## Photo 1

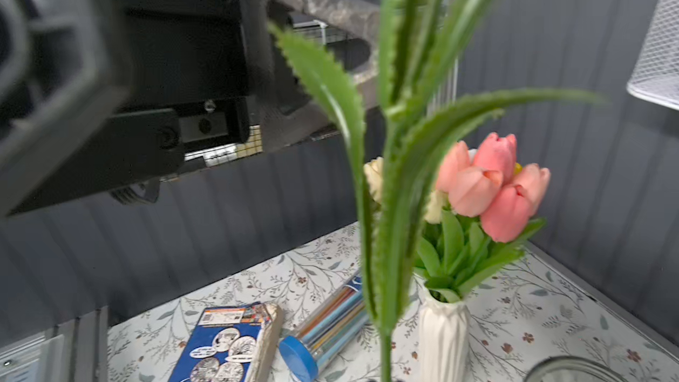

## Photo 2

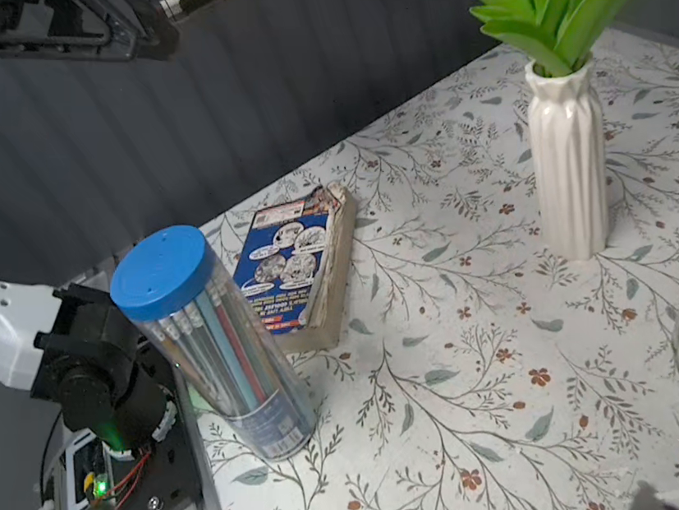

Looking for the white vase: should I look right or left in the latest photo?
right
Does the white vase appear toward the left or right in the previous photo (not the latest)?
right
